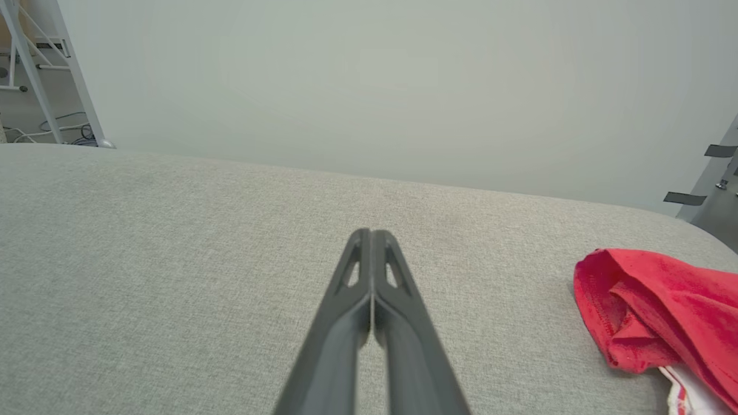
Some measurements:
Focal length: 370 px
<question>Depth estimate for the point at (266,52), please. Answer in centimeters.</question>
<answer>approximately 62.5 cm</answer>
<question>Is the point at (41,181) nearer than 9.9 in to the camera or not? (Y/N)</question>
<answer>N</answer>
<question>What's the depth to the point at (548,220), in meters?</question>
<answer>approximately 0.412 m</answer>
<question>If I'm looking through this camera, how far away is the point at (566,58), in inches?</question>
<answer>approximately 21.5 in</answer>
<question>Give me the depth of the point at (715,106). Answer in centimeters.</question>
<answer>approximately 54.1 cm</answer>
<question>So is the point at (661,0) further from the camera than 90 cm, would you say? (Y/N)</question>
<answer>N</answer>
